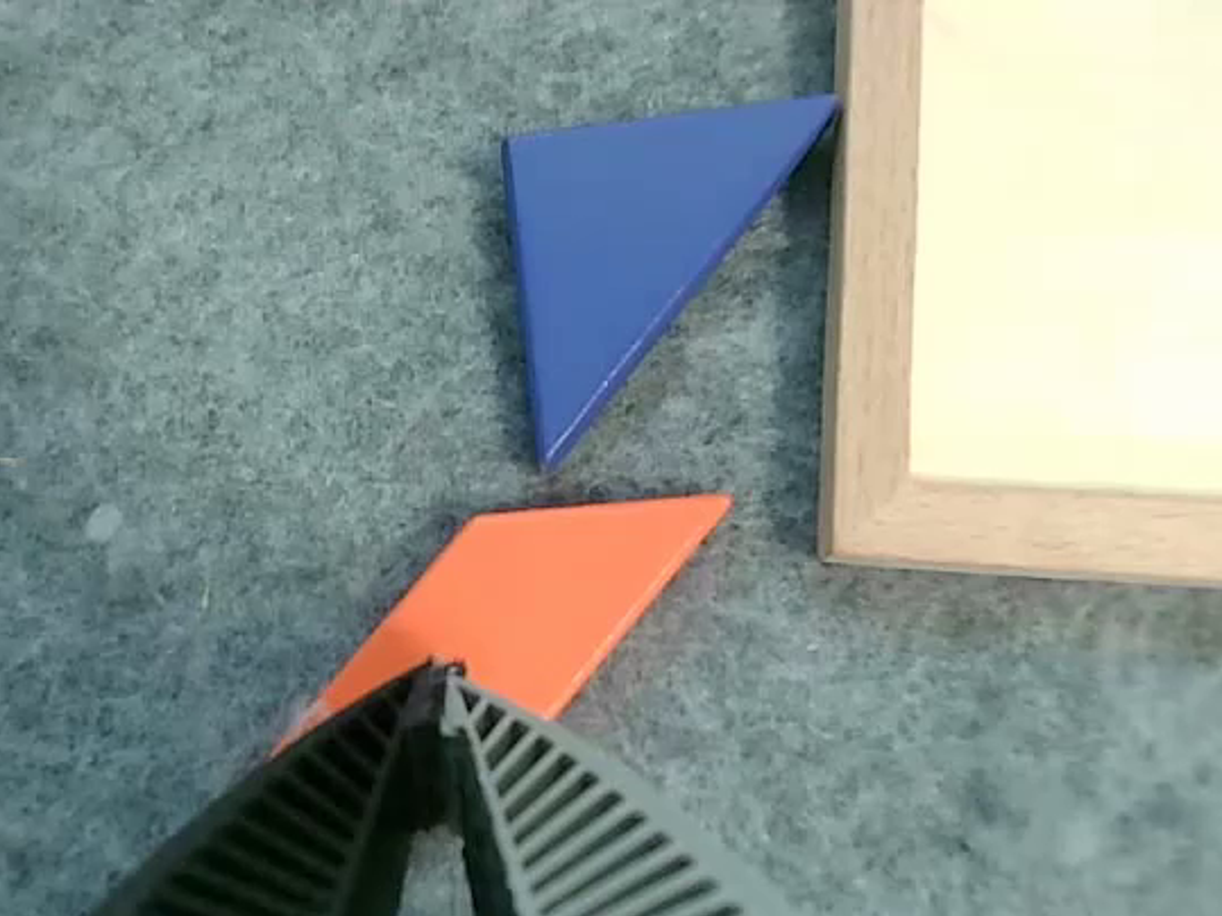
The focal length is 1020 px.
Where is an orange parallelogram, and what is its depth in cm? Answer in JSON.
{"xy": [531, 604], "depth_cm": 13.1}
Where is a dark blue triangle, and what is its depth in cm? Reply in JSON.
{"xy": [645, 225], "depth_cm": 13.9}
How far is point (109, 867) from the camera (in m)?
0.14
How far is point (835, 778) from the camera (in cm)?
13.3
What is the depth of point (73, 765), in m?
0.14
